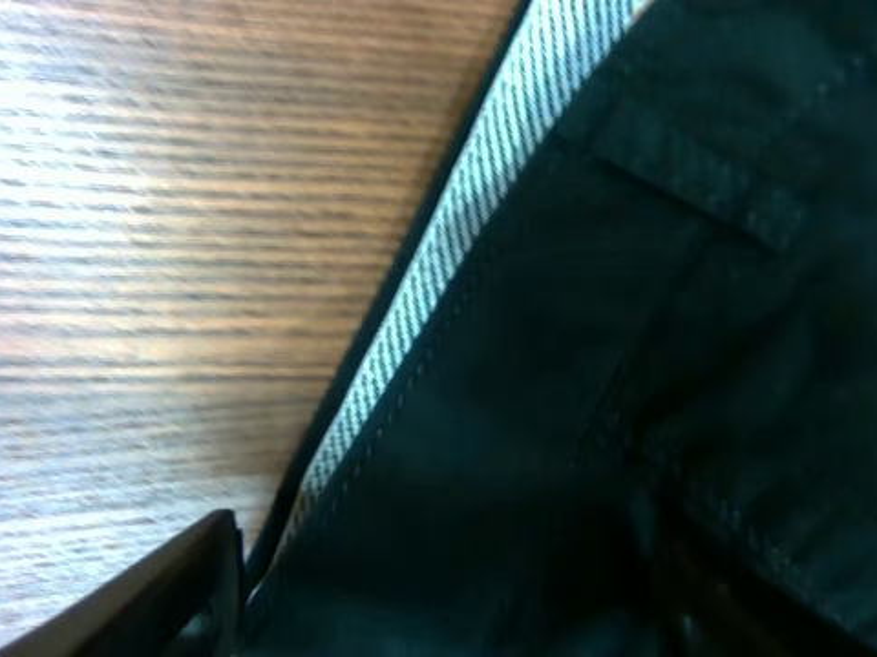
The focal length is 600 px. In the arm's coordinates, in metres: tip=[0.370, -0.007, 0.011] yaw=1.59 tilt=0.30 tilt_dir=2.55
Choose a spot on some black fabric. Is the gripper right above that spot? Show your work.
Black fabric: at (724, 354)
Going straight down, the gripper lands at: (431, 494)
Offset right in the picture ≈ 0.059 m
Offset up in the picture ≈ 0.024 m
Picture right, in the arm's axes = (cos(yaw), sin(yaw)) = (cos(1.59), sin(1.59)) = (-0.019, 1.000)
Picture up, in the arm's axes = (-sin(yaw), cos(yaw)) = (-1.000, -0.019)
Move = offset right * picture right + offset up * picture up = 0.059 * (-0.019, 1.000) + 0.024 * (-1.000, -0.019) = (-0.025, 0.059) m
Goal = tip + move = (0.370, -0.007) + (-0.025, 0.059) = (0.345, 0.052) m
Length of the move = sqrt((-0.025)^2 + 0.059^2) = 0.064 m
Lined up (within 0.02 m)? 0.064 >= 0.02, so no
